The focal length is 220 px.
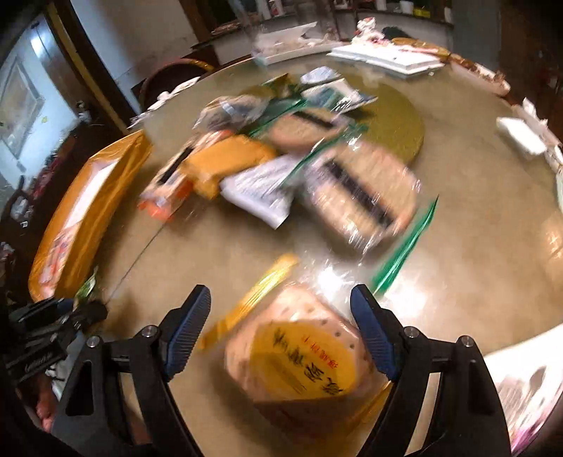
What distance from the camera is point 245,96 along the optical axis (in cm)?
23.2

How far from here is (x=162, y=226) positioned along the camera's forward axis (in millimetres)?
242

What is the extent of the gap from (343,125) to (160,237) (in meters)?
0.236

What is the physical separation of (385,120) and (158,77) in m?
1.725

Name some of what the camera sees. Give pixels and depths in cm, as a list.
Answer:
- yellow label (303, 359): 8.8 cm

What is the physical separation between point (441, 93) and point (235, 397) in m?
0.523

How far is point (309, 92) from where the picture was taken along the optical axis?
249mm

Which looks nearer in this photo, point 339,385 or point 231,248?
point 339,385

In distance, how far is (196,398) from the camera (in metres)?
0.133

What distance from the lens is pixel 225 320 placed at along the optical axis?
165 mm

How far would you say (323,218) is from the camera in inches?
5.18

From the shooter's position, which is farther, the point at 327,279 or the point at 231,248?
the point at 231,248

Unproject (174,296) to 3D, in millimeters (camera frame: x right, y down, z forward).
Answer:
(-103, 63, 189)

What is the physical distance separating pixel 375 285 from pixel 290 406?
0.272 ft

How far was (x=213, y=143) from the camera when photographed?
215 mm

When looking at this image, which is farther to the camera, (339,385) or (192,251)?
(192,251)

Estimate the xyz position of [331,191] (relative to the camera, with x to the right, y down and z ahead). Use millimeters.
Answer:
(32, -25, 130)

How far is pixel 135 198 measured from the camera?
0.968 feet
